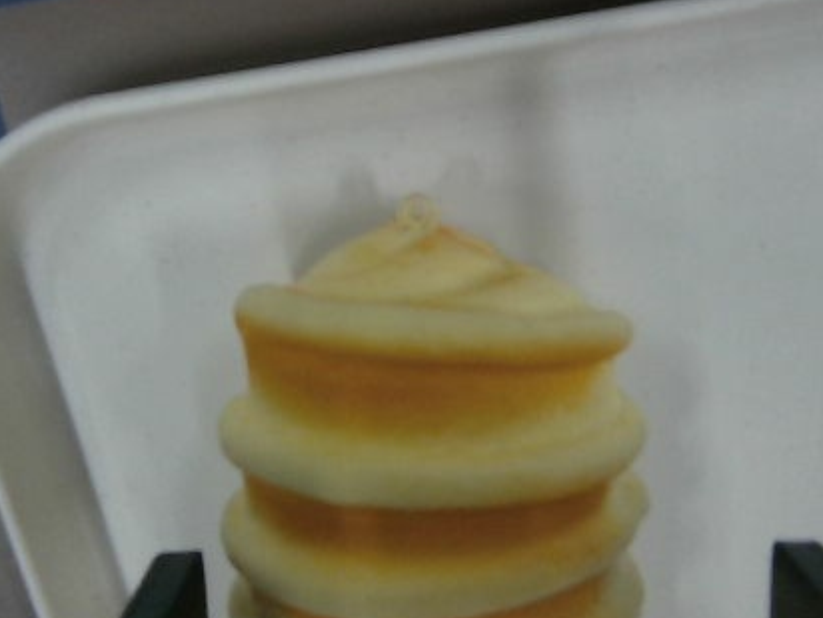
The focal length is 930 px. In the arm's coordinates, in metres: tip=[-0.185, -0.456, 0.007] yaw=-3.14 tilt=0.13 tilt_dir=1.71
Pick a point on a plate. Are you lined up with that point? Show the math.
Plate: at (794, 173)
Spot straight below the gripper: (481, 566)
Offset right in the image ≈ 0.051 m
Offset up in the image ≈ 0.067 m
Image right, in the arm's axes = (cos(yaw), sin(yaw)) = (cos(-3.14), sin(-3.14)) = (-1.000, -0.002)
Image up, in the arm's axes = (-sin(yaw), cos(yaw)) = (0.002, -1.000)
Move = offset right * image right + offset up * image up = 0.051 * (-1.000, -0.002) + 0.067 * (0.002, -1.000) = (-0.051, -0.067) m
Target = tip + move = (-0.185, -0.456) + (-0.051, -0.067) = (-0.236, -0.523) m
Distance to move = sqrt((-0.051)^2 + (-0.067)^2) = 0.084 m
Lined up (within 0.02 m)? 0.084 >= 0.02, so no
